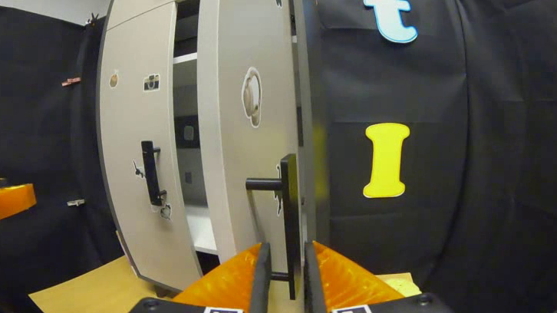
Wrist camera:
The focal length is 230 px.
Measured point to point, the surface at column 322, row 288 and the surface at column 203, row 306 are 54 mm apart.
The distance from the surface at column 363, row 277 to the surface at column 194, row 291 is 82 mm.
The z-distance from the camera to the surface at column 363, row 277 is 94 mm.
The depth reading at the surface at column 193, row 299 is 79 mm.
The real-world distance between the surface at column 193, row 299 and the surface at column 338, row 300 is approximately 64 mm.
